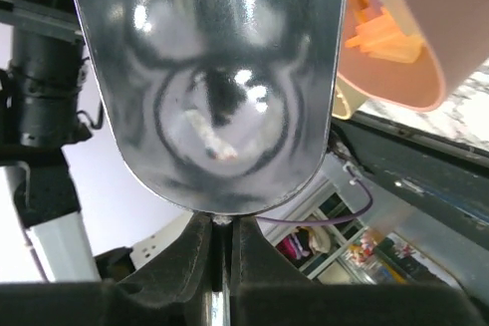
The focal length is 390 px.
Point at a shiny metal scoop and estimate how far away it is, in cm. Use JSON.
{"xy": [211, 14], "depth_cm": 8.9}
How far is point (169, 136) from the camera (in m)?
0.103
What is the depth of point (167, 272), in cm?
8.2
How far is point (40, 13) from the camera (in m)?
0.272
